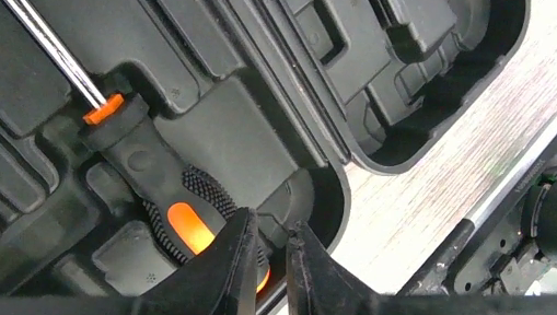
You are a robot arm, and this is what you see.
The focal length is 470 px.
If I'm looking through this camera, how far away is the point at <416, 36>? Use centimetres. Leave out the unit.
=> 22.3
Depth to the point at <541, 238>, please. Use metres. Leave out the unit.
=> 0.311
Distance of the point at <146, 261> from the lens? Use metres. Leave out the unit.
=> 0.173
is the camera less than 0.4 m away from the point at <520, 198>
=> Yep.
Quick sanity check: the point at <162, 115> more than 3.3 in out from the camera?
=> Yep.
